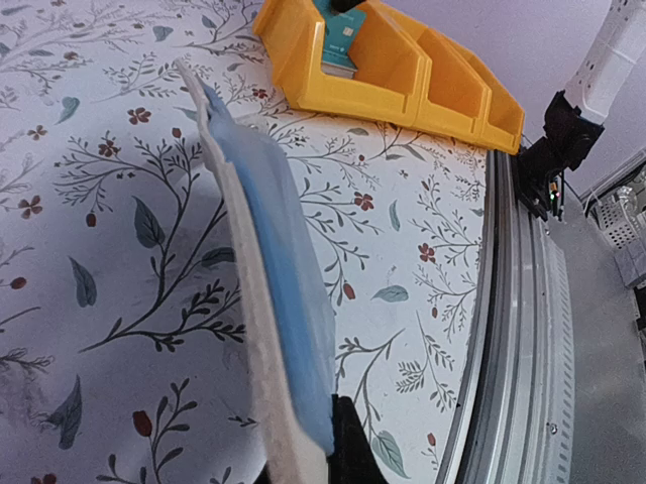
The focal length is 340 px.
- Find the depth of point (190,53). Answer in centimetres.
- 25.0 centimetres
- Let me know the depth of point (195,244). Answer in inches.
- 6.7 inches
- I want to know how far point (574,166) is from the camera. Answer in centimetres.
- 39.7 centimetres
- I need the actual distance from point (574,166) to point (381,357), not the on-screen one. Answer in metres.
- 0.430 metres
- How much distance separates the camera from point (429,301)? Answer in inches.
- 9.0 inches
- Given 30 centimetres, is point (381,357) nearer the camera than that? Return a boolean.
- true
